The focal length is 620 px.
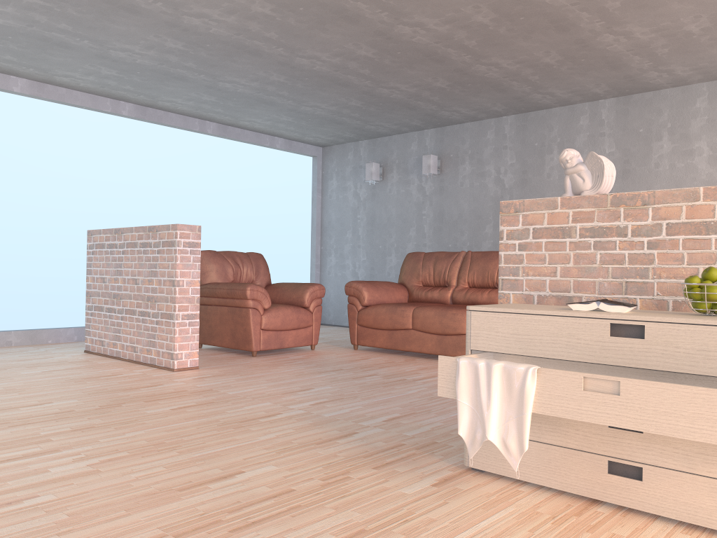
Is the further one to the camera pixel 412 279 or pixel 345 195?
pixel 345 195

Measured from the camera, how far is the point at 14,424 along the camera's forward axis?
9.43 feet

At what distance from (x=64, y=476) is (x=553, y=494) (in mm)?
1681

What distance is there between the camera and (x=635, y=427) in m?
1.71

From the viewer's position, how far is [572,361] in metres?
2.05

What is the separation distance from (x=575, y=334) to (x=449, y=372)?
0.43 m

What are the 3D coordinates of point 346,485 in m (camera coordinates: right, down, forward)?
(-0.04, 0.74, 2.12)

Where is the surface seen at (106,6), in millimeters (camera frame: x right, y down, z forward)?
(-1675, -1745, 4133)

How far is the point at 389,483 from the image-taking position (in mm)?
2152

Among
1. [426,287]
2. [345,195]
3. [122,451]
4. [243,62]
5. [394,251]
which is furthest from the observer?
[345,195]

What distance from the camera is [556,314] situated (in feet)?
6.83

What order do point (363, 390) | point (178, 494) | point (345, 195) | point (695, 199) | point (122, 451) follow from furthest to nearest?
point (345, 195)
point (363, 390)
point (122, 451)
point (695, 199)
point (178, 494)

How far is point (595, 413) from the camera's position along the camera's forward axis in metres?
1.78

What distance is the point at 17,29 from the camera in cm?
455

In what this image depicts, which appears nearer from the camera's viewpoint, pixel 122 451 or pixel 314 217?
pixel 122 451

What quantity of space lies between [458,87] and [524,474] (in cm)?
437

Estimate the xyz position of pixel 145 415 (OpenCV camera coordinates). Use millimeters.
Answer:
(-1060, 729, 3087)

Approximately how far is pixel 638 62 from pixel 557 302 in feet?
11.1

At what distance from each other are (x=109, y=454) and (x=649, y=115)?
214 inches

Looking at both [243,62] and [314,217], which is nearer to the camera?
[243,62]

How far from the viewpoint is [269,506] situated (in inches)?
75.8

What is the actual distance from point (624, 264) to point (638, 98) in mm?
4160

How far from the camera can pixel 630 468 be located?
194cm
